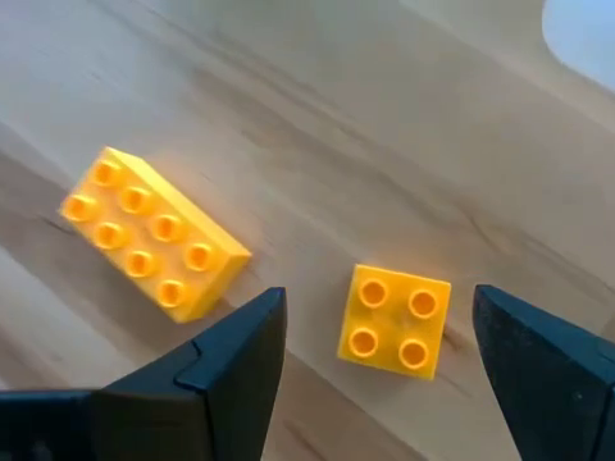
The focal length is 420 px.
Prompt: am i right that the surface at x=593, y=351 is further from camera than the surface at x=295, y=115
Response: no

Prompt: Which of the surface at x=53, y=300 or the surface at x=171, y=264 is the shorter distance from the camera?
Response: surface at x=171, y=264

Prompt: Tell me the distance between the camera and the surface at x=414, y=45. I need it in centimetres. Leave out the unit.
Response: 15.6

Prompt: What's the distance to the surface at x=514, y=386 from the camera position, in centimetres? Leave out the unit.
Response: 8.2

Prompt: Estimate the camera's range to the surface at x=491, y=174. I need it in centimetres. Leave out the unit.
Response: 14.6

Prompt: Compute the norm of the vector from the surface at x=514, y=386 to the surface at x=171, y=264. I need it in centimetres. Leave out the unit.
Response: 11.6

